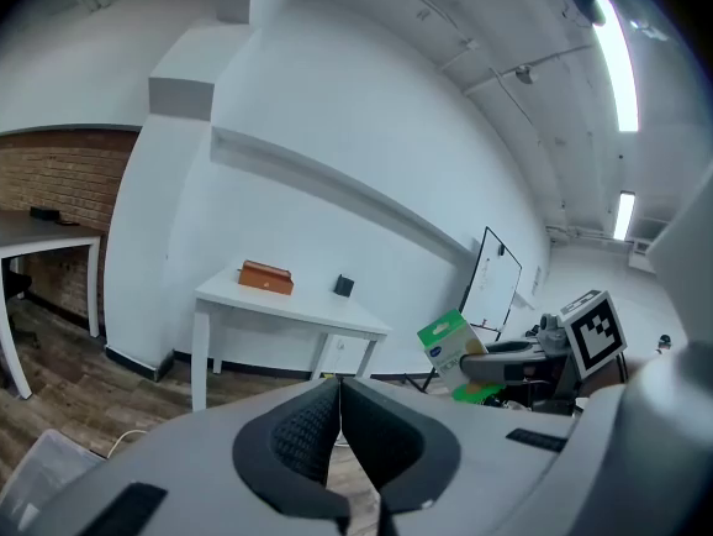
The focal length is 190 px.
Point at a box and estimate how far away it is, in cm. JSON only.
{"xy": [259, 276], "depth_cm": 99.7}
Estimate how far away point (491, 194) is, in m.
2.09
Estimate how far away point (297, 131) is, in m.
1.11
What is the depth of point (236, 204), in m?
1.25
